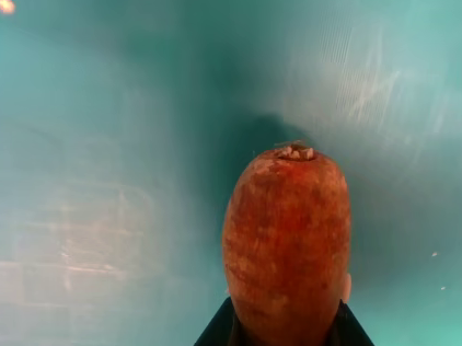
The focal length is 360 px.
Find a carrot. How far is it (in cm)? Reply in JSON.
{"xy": [287, 227], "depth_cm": 6.8}
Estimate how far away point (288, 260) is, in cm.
6.9
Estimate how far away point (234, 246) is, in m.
0.073
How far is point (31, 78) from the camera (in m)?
0.078
